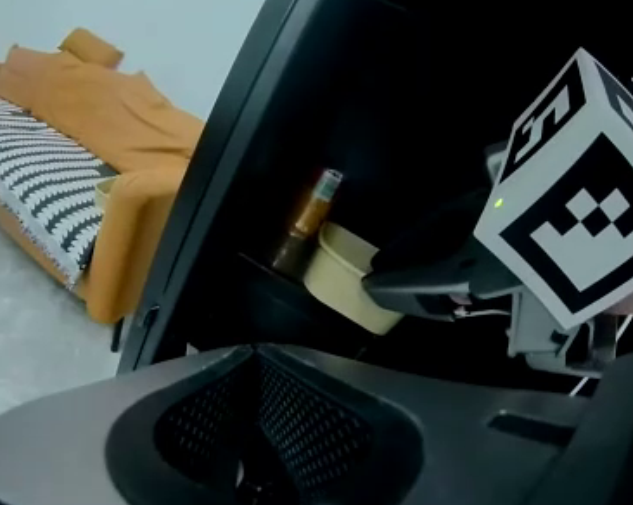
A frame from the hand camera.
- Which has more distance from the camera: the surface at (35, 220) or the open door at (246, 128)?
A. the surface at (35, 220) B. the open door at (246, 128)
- A.
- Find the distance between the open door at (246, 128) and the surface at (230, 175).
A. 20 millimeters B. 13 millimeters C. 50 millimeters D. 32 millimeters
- D.
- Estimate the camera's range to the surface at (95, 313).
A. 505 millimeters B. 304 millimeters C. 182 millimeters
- A.
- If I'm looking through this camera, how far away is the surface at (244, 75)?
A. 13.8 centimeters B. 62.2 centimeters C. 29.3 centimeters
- A.
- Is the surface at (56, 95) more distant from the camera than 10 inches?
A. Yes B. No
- A.
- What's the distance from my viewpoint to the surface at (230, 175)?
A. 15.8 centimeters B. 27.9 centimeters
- A.
